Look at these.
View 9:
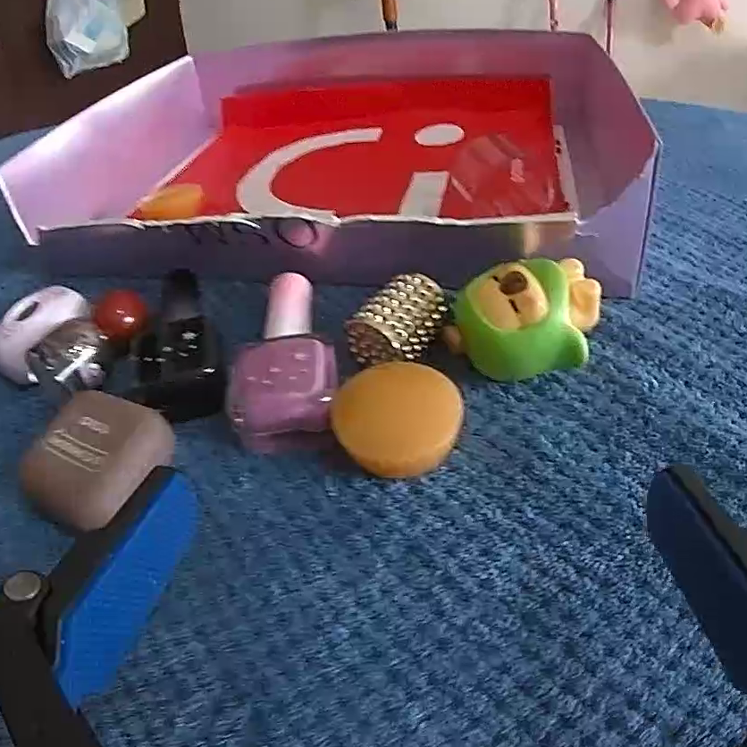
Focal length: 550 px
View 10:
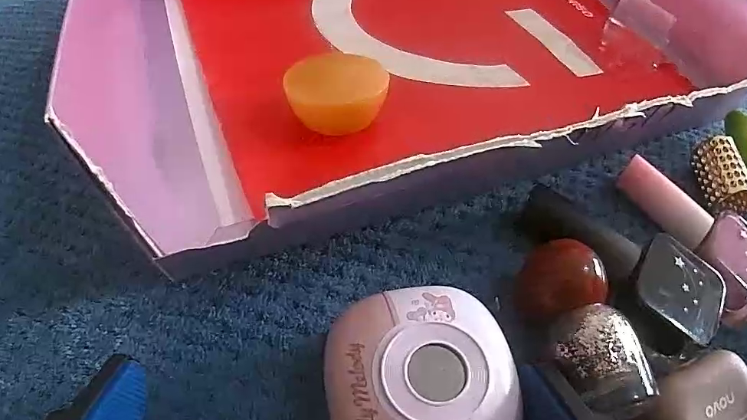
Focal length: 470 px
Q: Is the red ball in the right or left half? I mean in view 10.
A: right
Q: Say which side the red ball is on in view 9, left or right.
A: left
